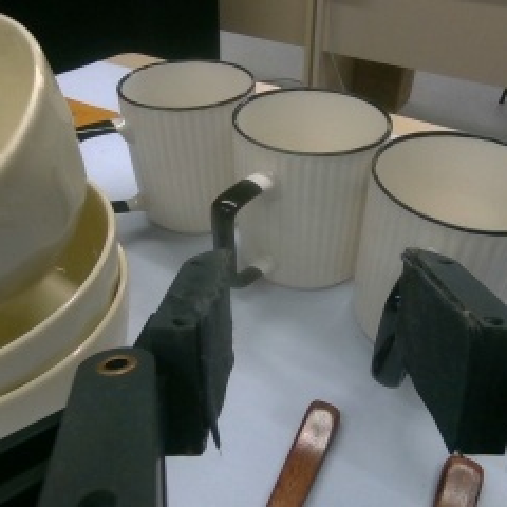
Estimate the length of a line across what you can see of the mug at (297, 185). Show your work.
Real span ≈ 12.2 cm
Edges: (275, 282), (320, 89)
Apparent span = √((320 - 275)² + (282 - 89)²) = 198 px
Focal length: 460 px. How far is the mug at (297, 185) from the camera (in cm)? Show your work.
Depth = focal length · real span / apparent span = 460 · 12.2 / 198 = 28.3 cm
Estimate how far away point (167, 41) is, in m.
1.554
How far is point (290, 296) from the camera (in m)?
0.281
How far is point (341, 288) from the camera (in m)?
0.286
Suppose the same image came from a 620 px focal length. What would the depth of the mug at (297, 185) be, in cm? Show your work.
Depth = focal length · real span / apparent span = 620 · 12.2 / 198 = 38.2 cm
